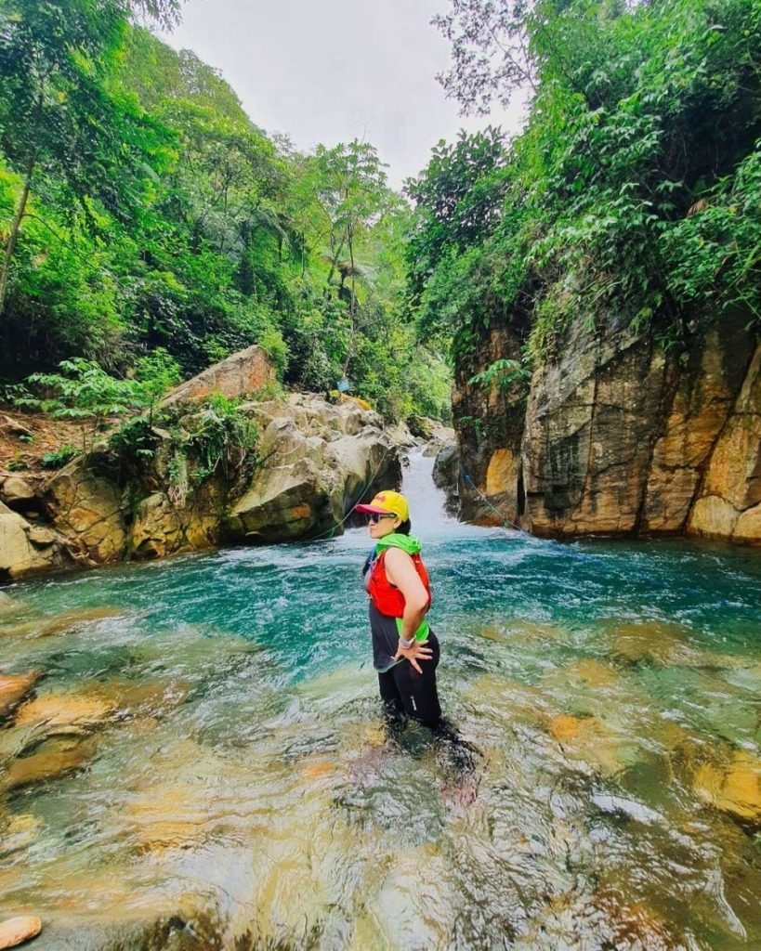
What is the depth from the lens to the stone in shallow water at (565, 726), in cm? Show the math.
Opposite edges: (549, 727), (580, 727)
Actual size across the view ≈ 21.1 cm
Apparent size = 580 - 549 = 31 px
Focal length ≈ 390 px
Distance from the camera = focal length × actual size / apparent size = 390 × 21.1 / 31 = 265.5 cm
